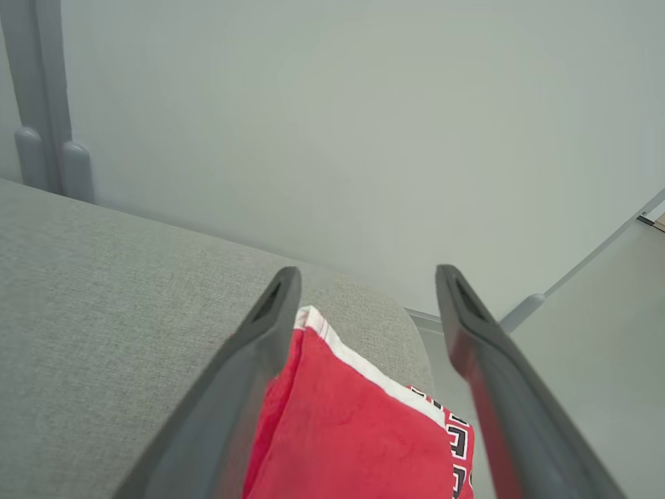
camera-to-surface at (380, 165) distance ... 57.6 cm.
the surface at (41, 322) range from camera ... 23.9 cm.
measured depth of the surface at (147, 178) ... 59.5 cm.
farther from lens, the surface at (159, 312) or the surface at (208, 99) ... The surface at (208, 99).
